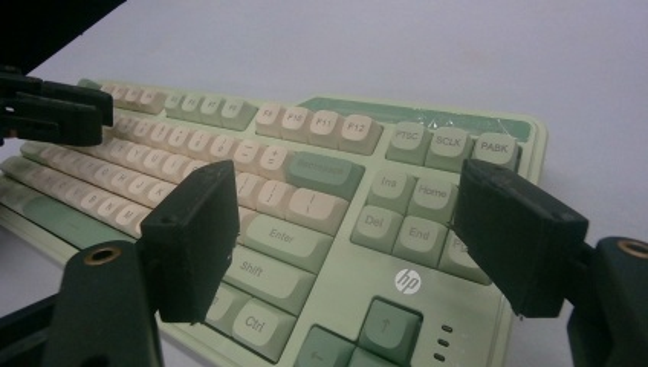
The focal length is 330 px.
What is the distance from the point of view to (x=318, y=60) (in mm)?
284

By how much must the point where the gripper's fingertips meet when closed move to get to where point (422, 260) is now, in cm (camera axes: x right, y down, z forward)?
(3.0, 2.4, 1.8)

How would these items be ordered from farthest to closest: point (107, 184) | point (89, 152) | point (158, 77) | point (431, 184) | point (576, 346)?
point (158, 77) → point (89, 152) → point (107, 184) → point (431, 184) → point (576, 346)

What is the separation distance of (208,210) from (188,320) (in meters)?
0.026

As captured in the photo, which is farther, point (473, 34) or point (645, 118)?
point (473, 34)

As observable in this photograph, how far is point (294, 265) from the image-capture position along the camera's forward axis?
0.146 m

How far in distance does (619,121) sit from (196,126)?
9.70 inches

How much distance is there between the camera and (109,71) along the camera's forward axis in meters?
0.388

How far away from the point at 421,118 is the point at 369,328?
0.341 ft

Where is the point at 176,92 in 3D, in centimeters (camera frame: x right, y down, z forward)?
(-10.5, -6.5, 23.6)

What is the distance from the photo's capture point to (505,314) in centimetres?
11.5

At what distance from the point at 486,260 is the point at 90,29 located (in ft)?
2.021

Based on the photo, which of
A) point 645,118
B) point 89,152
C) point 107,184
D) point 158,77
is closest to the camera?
point 645,118

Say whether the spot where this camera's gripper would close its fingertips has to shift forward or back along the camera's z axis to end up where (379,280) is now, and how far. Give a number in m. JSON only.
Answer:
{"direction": "forward", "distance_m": 0.020}

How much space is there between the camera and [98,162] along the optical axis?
22.5 centimetres

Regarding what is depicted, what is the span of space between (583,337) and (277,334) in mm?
98

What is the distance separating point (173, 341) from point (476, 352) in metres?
0.143

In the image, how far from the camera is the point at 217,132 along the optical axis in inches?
8.32

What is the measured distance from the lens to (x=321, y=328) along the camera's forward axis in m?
0.128

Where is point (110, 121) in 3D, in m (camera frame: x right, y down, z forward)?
(-0.147, -0.043, 0.229)

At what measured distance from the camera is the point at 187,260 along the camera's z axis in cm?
7.2

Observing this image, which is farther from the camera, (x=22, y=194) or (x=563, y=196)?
(x=22, y=194)

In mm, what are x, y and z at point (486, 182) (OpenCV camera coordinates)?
(36, 0, 74)

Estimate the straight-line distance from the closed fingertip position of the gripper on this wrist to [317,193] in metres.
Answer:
0.047

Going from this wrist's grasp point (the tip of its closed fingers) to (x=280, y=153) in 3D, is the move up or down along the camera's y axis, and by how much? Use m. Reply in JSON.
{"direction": "up", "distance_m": 0.022}

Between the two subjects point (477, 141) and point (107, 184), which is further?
point (107, 184)

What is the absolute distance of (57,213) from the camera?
0.685 feet
